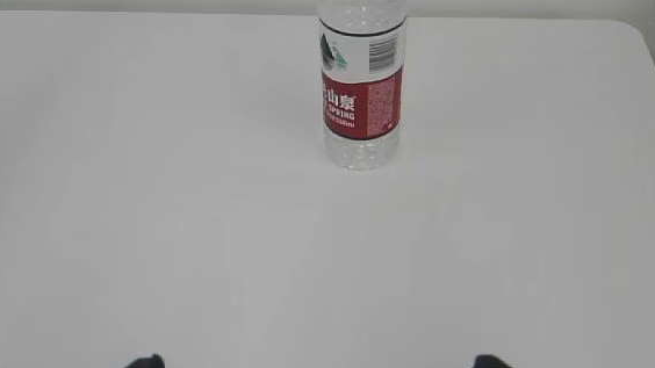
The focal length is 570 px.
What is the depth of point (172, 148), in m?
0.501
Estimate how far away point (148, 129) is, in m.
0.518
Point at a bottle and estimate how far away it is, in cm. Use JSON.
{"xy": [361, 30], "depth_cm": 37.8}
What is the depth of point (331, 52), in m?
0.400
